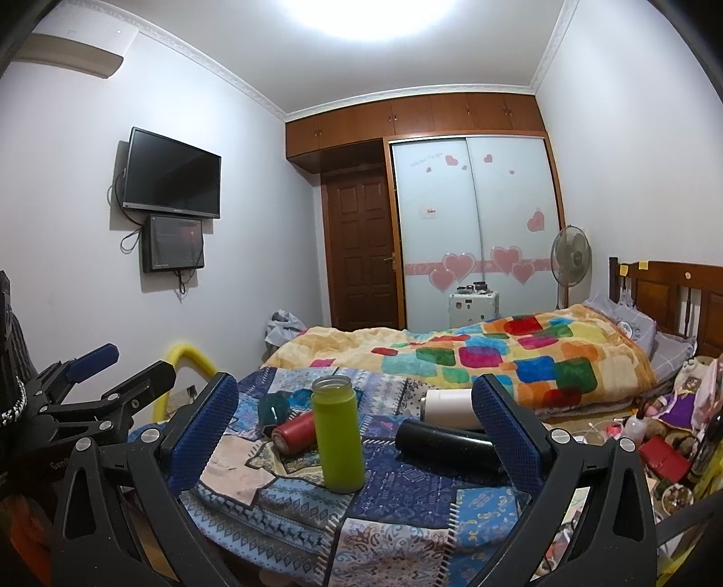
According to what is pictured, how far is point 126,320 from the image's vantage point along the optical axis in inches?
39.55

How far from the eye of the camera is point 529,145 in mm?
1835

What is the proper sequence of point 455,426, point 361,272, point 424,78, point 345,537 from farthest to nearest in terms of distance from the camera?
point 361,272 > point 424,78 > point 455,426 > point 345,537

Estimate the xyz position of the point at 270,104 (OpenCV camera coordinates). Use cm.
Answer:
(-78.7, -185.7, 210.2)

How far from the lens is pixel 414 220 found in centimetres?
229.8

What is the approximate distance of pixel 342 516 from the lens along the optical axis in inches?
11.55

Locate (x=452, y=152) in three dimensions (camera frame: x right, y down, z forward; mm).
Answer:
(858, -1284, 2090)

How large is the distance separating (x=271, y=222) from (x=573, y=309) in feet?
7.574

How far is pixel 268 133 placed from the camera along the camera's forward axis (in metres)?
2.175

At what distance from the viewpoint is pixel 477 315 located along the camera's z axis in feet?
6.099

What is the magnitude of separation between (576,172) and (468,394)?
6.901ft

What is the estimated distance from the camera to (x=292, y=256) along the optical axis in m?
2.645

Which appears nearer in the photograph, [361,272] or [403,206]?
[403,206]

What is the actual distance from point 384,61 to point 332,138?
937 millimetres

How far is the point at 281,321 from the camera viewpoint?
215.7 cm

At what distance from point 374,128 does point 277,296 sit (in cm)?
177.5

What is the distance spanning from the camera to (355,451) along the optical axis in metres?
0.347

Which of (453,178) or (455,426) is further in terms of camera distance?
(453,178)

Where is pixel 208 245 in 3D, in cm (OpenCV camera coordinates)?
(-91.7, -34.3, 157.9)

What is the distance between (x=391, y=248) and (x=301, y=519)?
2.848 metres

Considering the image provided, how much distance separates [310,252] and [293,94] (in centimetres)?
170.2

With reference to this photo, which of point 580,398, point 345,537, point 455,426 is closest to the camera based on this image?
point 345,537

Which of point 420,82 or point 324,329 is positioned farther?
point 420,82
